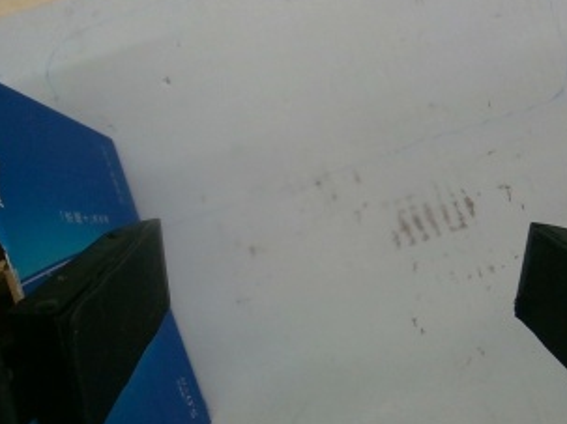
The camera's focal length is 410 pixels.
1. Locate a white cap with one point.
not in this picture
2. Camera-to-spot at 191,169 range, in mm?
~335 millimeters
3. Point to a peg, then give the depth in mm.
not in this picture
4. Give the 3D distance separating the spot at 386,322 and the box at 58,206. I need it in mm.
~247 millimeters
